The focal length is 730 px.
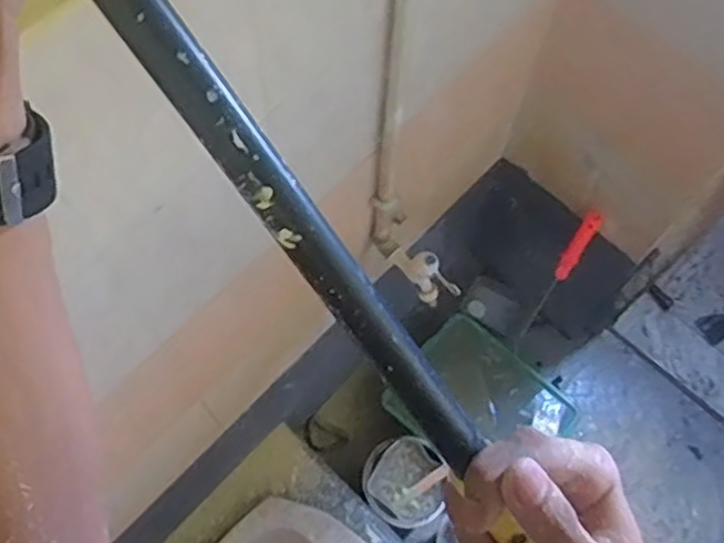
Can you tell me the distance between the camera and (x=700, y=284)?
208.4cm

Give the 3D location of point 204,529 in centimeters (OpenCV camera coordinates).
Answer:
(-33.0, 53.8, 153.5)

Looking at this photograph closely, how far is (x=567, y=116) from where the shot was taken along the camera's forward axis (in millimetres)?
1326

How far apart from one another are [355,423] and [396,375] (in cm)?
159.5

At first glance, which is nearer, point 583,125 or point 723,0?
point 723,0

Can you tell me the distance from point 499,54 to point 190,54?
1128mm

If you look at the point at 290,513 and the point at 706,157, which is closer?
the point at 706,157

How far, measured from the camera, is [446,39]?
1.28 meters

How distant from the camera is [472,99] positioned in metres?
1.36

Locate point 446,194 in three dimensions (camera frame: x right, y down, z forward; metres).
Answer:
(0.172, -0.157, 1.495)

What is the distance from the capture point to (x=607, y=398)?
1914mm

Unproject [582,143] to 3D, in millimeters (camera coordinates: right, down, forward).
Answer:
(408, -236, 1358)

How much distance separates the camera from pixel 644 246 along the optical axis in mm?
1497

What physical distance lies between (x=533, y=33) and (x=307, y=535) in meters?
1.06

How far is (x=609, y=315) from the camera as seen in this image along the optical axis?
1886 mm

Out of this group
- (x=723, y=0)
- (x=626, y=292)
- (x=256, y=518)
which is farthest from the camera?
(x=626, y=292)

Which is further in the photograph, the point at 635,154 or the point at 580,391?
the point at 580,391

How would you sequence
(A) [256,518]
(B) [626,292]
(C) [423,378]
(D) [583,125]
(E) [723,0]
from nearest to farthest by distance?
(C) [423,378] < (E) [723,0] < (D) [583,125] < (A) [256,518] < (B) [626,292]

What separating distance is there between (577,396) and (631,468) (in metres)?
0.22

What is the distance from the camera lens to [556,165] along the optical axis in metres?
1.45

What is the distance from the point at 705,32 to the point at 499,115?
395mm

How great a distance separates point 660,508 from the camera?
1.82 meters

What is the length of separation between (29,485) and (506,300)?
1748 mm
